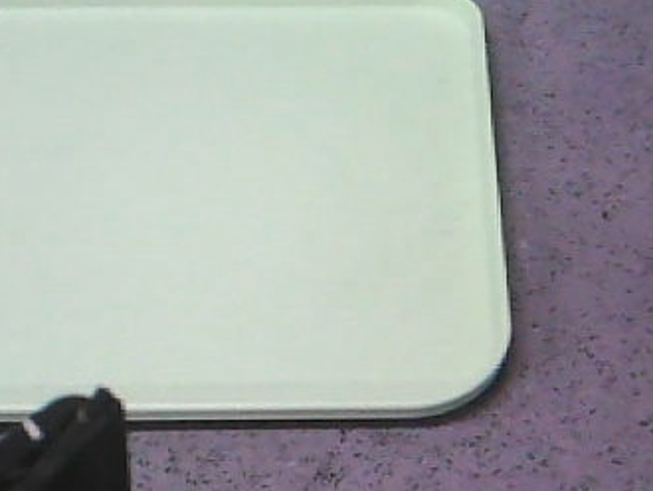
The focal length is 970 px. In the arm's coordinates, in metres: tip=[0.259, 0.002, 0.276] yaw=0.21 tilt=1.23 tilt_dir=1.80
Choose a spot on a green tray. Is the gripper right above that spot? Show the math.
Green tray: at (127, 195)
Spot straight below the gripper: below the picture
Offset right in the picture: about -0.131 m
Offset up in the picture: about 0.236 m
Picture right, in the arm's axes = (cos(yaw), sin(yaw)) = (cos(0.21), sin(0.21)) = (0.978, 0.208)
Picture up, in the arm's axes = (-sin(yaw), cos(yaw)) = (-0.208, 0.978)
Move = offset right * picture right + offset up * picture up = -0.131 * (0.978, 0.208) + 0.236 * (-0.208, 0.978) = (-0.177, 0.204) m
New position = tip + move = (0.259, 0.002) + (-0.177, 0.204) = (0.082, 0.206) m
Distance to move = sqrt((-0.177)^2 + 0.204^2) = 0.270 m
Lined up (within 0.02 m)? 0.270 >= 0.02, so no
